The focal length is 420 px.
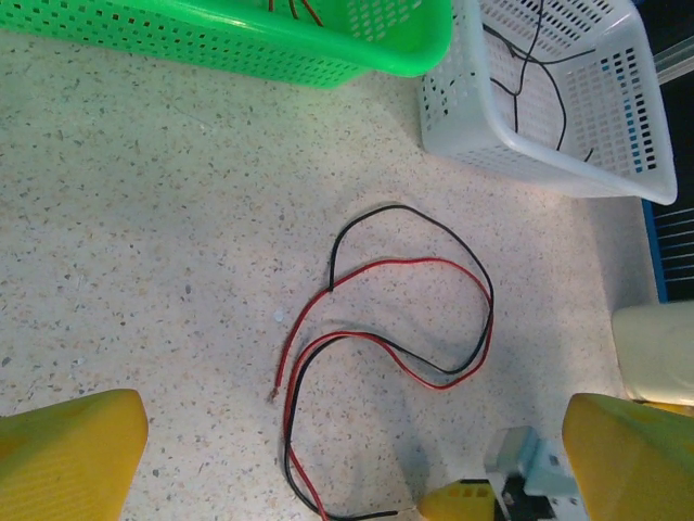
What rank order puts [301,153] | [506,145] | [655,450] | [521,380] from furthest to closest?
[521,380] > [301,153] > [506,145] > [655,450]

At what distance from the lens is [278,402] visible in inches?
11.06

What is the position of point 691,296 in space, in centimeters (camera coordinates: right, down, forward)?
(55.1, 5.9, 66.8)

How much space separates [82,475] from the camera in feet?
0.24

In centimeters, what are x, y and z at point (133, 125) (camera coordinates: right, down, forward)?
(-13.3, -8.4, 26.2)

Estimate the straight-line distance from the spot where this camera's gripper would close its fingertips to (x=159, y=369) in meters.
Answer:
0.19

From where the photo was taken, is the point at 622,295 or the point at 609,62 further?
the point at 622,295

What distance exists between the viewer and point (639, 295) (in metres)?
0.61

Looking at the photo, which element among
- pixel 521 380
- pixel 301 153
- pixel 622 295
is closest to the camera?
pixel 301 153

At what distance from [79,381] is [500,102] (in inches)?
19.14

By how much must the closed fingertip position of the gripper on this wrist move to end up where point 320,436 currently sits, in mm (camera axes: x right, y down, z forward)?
(-20, 89, 200)

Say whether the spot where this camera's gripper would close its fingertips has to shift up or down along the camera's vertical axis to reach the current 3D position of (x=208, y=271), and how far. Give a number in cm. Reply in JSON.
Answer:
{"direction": "up", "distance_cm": 2.7}

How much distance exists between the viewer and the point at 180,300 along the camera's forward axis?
0.849 feet

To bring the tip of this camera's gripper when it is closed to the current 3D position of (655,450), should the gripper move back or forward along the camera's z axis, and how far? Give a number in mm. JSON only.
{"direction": "back", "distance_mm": 27}

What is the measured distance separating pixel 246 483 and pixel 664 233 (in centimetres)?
77.1

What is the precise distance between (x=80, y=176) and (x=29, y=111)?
0.04 m

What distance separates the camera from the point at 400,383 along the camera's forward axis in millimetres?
341

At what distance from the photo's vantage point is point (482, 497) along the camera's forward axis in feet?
0.99

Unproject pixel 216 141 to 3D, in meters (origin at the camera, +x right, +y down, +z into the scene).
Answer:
(-0.090, -0.082, 0.291)

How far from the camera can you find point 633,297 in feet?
1.98

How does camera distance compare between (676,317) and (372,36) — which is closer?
(372,36)

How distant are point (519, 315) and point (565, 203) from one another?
19.2cm

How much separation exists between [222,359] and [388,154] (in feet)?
0.74

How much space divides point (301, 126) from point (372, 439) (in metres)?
0.25

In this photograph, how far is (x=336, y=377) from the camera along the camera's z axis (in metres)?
0.31

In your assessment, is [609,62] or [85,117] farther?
[609,62]

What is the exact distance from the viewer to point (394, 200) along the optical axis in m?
0.37
